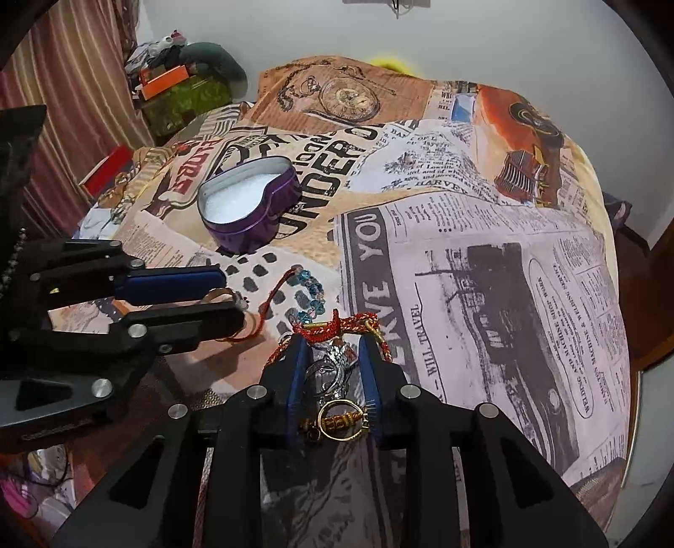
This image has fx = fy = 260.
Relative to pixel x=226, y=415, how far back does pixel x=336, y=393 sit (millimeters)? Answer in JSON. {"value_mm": 44}
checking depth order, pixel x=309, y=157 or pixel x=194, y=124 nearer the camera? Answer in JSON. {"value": "pixel x=309, y=157"}
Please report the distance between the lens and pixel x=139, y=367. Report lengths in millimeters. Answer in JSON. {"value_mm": 67}
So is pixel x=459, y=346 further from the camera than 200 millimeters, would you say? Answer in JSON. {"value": false}
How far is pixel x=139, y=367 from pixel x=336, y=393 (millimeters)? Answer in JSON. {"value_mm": 82}
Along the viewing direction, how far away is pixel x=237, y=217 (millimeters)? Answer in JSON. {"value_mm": 209}
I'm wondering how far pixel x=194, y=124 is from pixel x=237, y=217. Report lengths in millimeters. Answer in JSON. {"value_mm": 1064}
